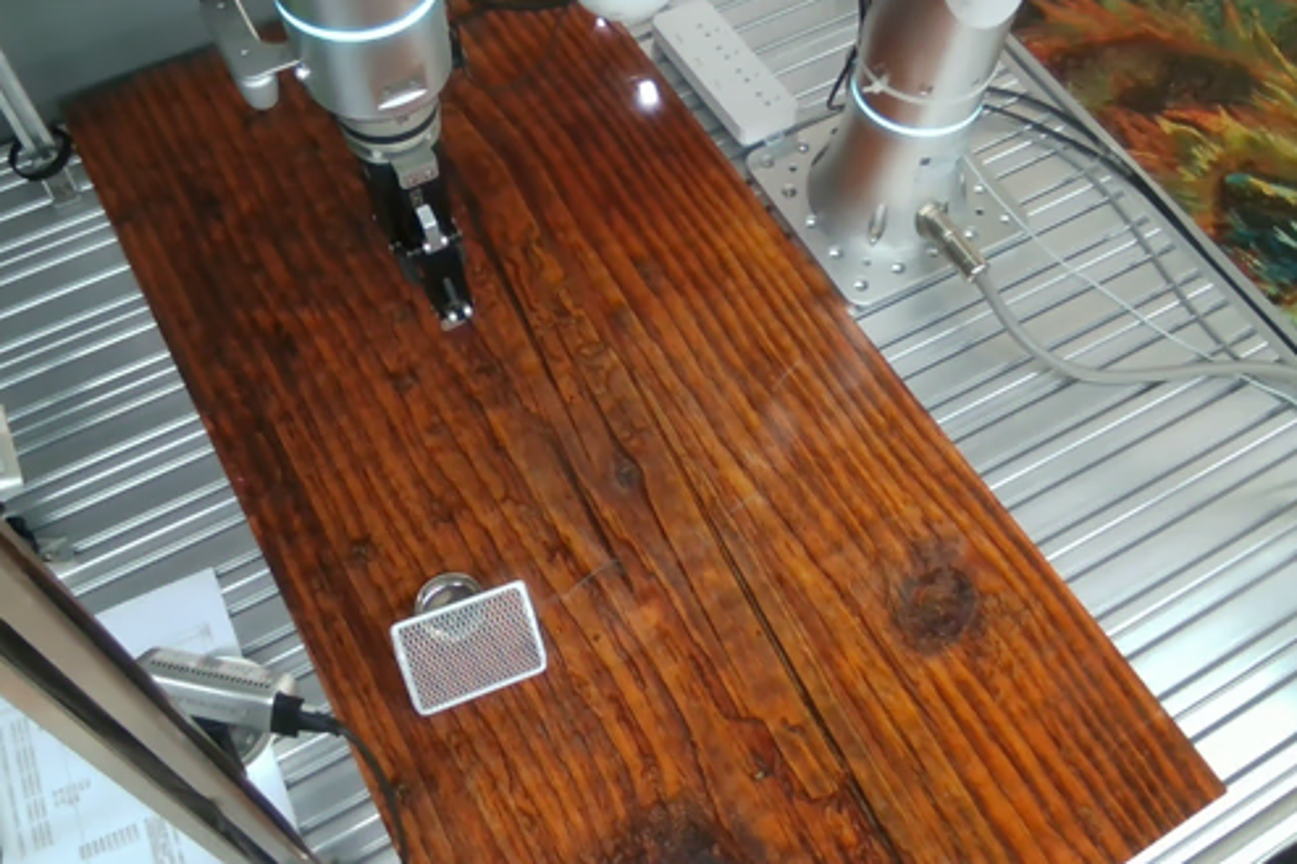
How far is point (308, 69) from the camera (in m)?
0.750
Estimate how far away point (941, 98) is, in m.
1.071
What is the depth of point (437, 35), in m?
0.753
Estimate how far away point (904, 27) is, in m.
1.024
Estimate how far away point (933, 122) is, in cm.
109.7
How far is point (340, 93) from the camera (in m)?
0.753
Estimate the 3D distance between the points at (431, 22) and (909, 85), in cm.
48.7
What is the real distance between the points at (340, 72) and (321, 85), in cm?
2.5
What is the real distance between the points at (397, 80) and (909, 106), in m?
0.522
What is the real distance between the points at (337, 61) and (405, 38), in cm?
4.4
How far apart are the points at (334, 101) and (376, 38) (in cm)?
6.3
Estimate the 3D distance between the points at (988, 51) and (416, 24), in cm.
54.1
